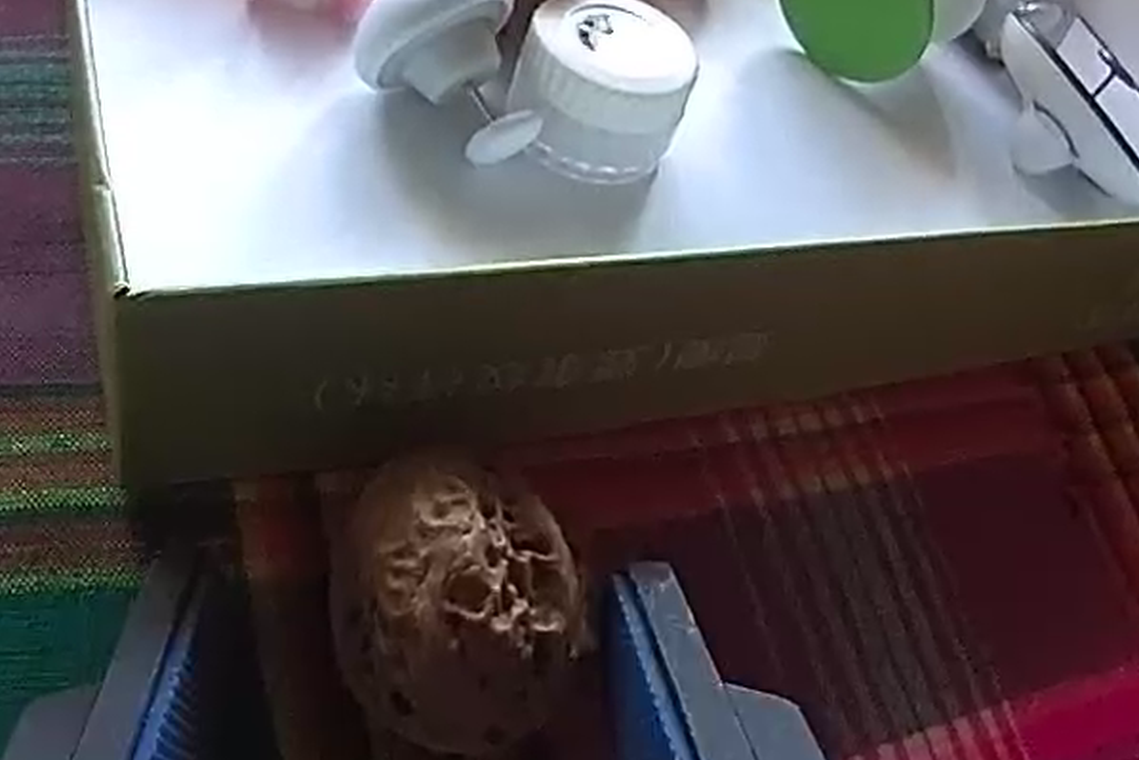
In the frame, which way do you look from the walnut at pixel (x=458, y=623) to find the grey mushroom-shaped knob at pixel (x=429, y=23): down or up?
Up.
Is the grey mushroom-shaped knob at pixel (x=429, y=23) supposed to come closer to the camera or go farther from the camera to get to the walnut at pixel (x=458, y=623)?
Closer.
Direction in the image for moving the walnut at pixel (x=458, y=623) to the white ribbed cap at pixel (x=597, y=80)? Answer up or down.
Up.
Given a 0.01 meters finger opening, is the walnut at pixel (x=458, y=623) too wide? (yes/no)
Yes.
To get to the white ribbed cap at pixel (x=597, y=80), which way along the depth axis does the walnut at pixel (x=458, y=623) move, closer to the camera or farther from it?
Farther.
